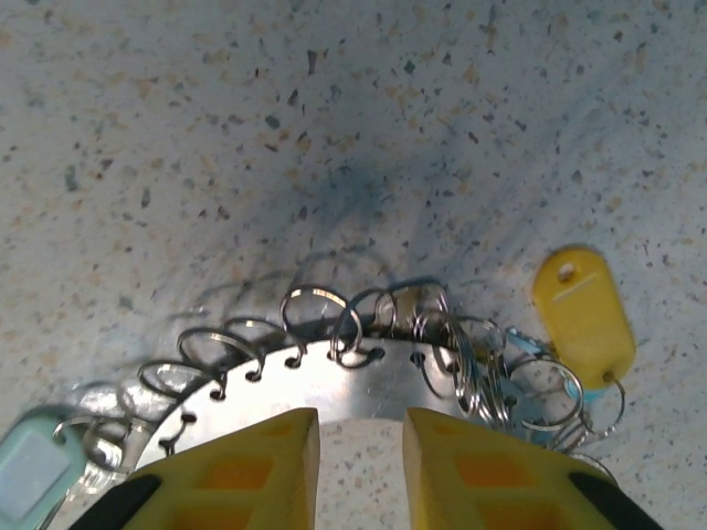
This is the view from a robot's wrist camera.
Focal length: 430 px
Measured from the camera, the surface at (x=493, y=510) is 5.8 centimetres away.
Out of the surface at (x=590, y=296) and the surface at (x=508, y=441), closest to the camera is the surface at (x=508, y=441).
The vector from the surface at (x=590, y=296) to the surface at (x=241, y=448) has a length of 10.1 centimetres.
